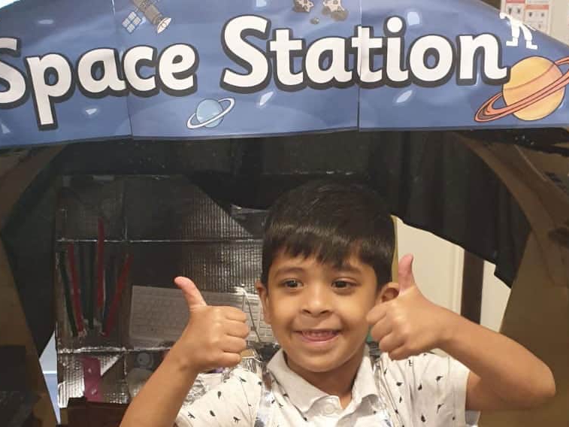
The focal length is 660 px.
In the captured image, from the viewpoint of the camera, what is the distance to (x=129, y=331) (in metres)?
1.55

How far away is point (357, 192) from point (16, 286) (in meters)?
1.09

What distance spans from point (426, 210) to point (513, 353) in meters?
0.78

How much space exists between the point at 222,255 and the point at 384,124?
0.81 metres

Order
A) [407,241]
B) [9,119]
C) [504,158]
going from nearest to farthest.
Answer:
[9,119] → [504,158] → [407,241]

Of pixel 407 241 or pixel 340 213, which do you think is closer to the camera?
pixel 340 213

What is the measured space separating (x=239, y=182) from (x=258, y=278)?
0.75ft

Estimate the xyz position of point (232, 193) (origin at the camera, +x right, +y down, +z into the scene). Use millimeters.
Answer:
(-121, -46, 1543)

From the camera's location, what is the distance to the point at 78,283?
151 cm

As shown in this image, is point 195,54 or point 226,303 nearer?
point 195,54

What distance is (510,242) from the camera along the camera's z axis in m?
1.59

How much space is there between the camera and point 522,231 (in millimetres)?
1563

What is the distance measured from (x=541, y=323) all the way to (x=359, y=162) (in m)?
0.56

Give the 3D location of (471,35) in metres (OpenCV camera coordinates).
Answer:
(0.22, -0.21, 0.80)

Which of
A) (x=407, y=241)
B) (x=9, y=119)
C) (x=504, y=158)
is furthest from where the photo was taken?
(x=407, y=241)

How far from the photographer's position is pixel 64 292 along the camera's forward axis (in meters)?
1.51

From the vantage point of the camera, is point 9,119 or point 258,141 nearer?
point 9,119

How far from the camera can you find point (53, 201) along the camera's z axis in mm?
1627

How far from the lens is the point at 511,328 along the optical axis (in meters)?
1.61

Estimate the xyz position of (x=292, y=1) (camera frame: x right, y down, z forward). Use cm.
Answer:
(1, -25, 79)

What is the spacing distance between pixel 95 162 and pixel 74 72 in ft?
2.71

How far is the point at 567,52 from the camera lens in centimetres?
81

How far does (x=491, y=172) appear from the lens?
5.07 feet
